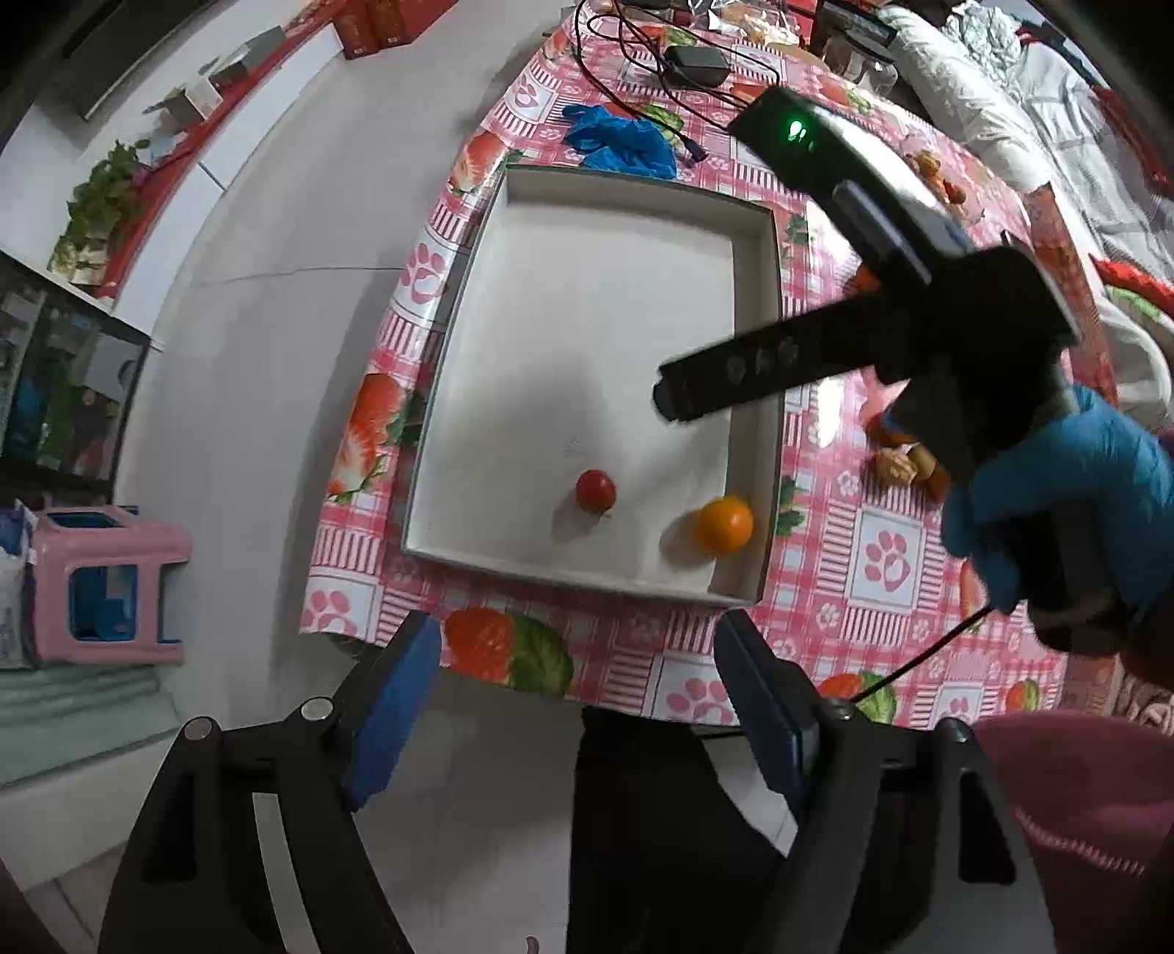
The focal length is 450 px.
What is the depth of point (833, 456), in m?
0.28
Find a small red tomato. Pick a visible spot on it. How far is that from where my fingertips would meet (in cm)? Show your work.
Where the fingertips would meet: at (575, 618), depth ≈ 13.1 cm
Small red tomato: at (594, 489), depth ≈ 25.4 cm
Forward = object depth − fingertip depth = 25.4 − 13.1 = 12.3 cm
Right of the fingertips ≈ 1.0 cm
Down from the fingertips ≈ -4.1 cm
Distance = √(forward² + right² + down²) = √(12.3² + 1.0² + (-4.1)²) = 13.0 cm
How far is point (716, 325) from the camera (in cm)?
28.6
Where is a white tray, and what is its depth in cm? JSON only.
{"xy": [773, 293], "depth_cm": 26.5}
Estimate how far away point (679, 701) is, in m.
0.26
